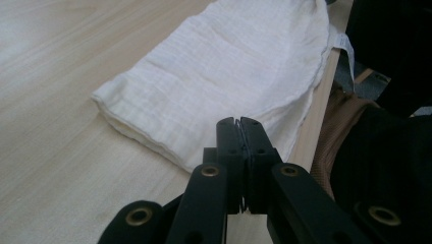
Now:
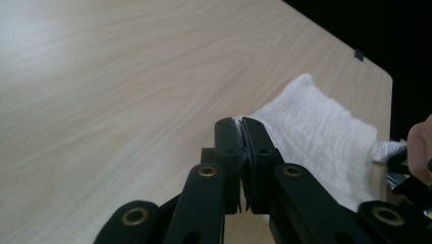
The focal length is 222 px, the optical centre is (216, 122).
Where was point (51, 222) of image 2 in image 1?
out of view
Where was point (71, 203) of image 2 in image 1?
out of view
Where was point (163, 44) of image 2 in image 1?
out of view
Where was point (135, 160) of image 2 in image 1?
[14, 65]
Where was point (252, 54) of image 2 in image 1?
out of view
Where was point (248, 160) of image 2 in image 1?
on the gripper
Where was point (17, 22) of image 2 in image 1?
out of view
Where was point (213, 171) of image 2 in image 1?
on the gripper
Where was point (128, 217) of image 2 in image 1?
on the gripper
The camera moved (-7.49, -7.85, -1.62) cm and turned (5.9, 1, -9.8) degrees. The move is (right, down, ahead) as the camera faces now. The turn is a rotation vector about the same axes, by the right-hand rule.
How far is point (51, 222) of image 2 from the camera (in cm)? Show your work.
Same point in image 1: out of view, so can't triangulate
Depth ≈ 13.4 cm
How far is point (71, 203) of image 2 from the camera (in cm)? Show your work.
Same point in image 1: out of view, so can't triangulate
Depth ≈ 14.4 cm
